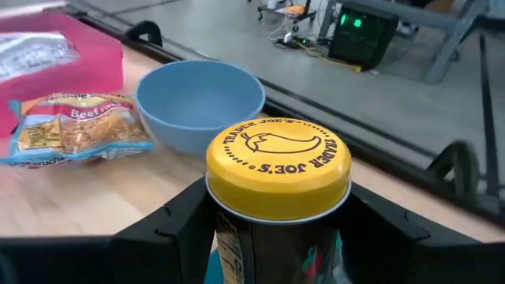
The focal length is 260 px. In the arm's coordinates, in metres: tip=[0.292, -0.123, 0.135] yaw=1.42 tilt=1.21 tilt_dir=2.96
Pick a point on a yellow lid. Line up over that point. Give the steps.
Yellow lid: pixel (278, 167)
Going straight down, the gripper lands at: (277, 186)
Error right in the image ≈ -0.006 m
Error up in the image ≈ -0.019 m (measured parallel to the ground, though from here the point appears above the landing spot)
Image right, in the arm's axes = (cos(yaw), sin(yaw)) = (cos(1.42), sin(1.42)) = (0.150, 0.989)
Image up, in the arm's axes = (-sin(yaw), cos(yaw)) = (-0.989, 0.150)
Move = error right × image right + error up × image up = -0.006 × (0.150, 0.989) + (-0.019) × (-0.989, 0.150) = (0.018, -0.009) m
New position = tip + move = (0.292, -0.123) + (0.018, -0.009) = (0.310, -0.132) m
Length of the move = √(0.018² + (-0.009)²) = 0.02012 m
Lined up to begin with (within 0.02 m)? 0.02012 ≥ 0.02, so no
